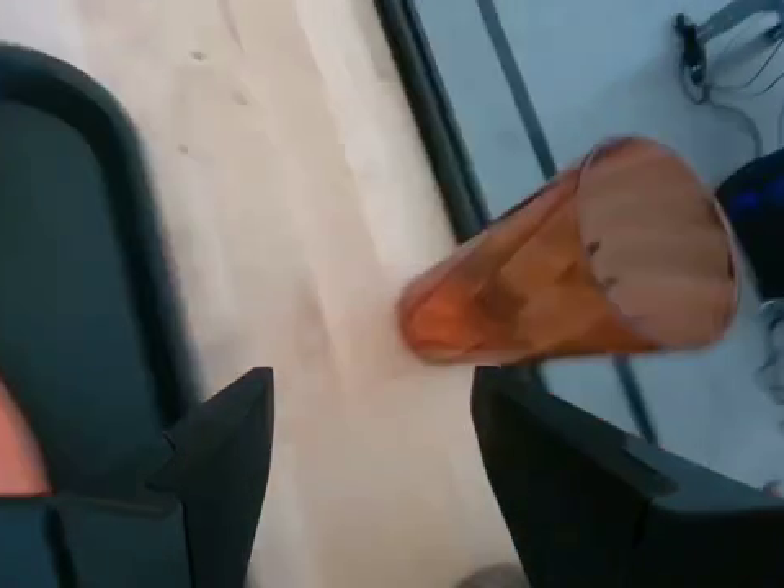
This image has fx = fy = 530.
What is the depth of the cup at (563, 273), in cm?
22.2
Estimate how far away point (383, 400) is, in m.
0.309
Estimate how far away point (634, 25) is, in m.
2.045
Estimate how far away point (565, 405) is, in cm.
8.4
